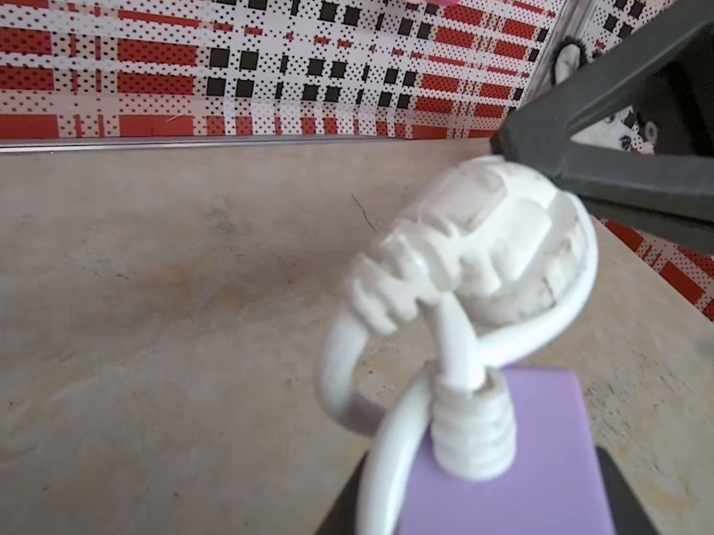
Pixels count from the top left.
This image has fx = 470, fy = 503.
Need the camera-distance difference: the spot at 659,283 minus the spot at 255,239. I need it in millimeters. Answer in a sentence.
The spot at 659,283 is farther by 106mm.

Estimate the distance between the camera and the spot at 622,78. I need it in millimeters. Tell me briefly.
Close to 103mm.

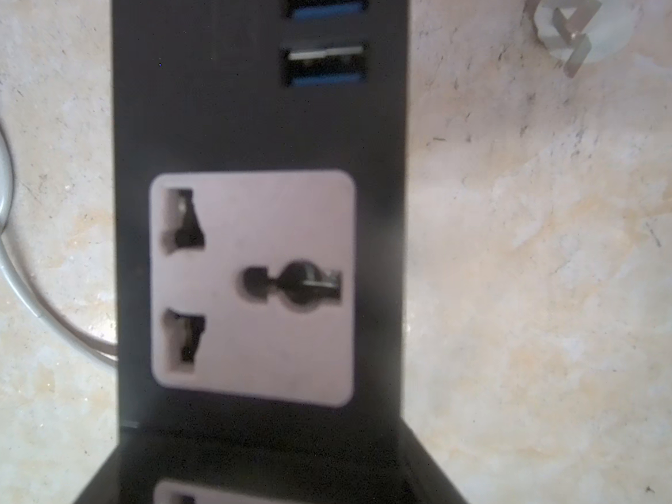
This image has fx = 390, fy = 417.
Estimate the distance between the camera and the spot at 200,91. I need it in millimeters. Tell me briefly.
Close to 60mm.

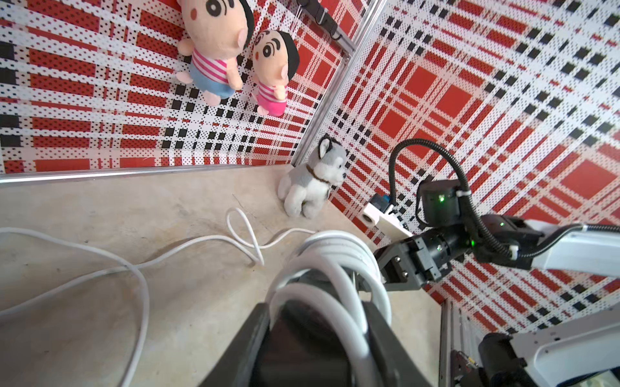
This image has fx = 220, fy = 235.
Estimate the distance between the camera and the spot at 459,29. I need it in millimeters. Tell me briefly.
Close to 629mm.

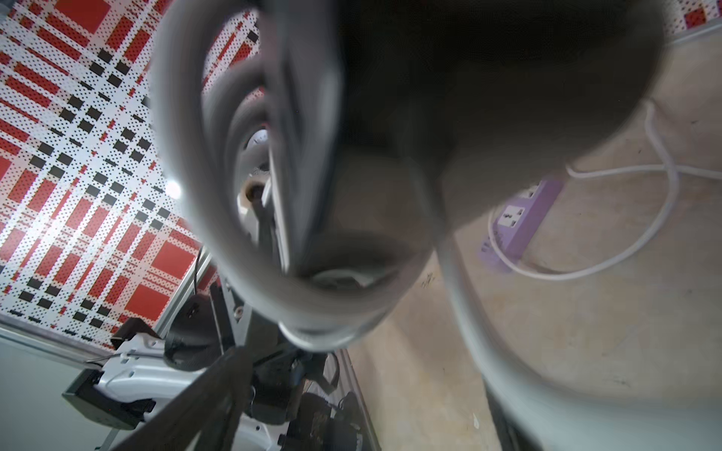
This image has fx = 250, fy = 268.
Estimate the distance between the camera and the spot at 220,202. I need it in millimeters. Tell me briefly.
Close to 52mm.

